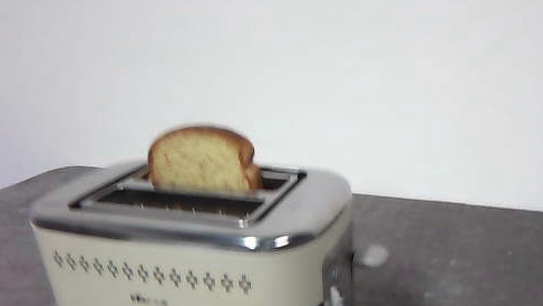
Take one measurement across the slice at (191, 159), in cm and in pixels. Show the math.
Physical size ≈ 9.7 cm
Endpoints: (147, 159), (253, 159)
Apparent size = 253 − 147 = 106 px
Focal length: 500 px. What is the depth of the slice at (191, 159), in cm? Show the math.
Depth = focal length × physical size ÷ apparent size = 500 × 9.7 ÷ 106 = 45.8 cm
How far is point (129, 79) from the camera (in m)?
0.89
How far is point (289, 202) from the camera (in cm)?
38.9
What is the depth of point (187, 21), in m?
0.81
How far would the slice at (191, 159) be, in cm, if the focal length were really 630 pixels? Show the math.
Depth = focal length × physical size ÷ apparent size = 630 × 9.7 ÷ 106 = 57.7 cm
